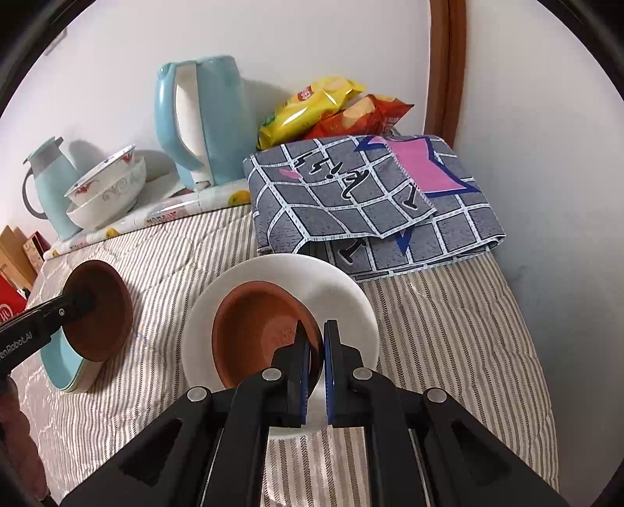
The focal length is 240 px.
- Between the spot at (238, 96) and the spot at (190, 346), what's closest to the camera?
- the spot at (190, 346)
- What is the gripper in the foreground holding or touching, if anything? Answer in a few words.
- a brown bowl
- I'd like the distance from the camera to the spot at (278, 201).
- about 0.200m
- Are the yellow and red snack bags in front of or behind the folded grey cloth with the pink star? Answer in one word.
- behind
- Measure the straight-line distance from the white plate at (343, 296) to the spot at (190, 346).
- about 0.106m
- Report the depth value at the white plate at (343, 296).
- about 0.155m
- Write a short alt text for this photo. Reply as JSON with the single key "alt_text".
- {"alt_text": "Robot grippers with brown bowls over a striped cloth, with pitchers, snack bags and a folded patterned cloth behind"}
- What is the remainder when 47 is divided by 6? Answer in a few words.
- 5
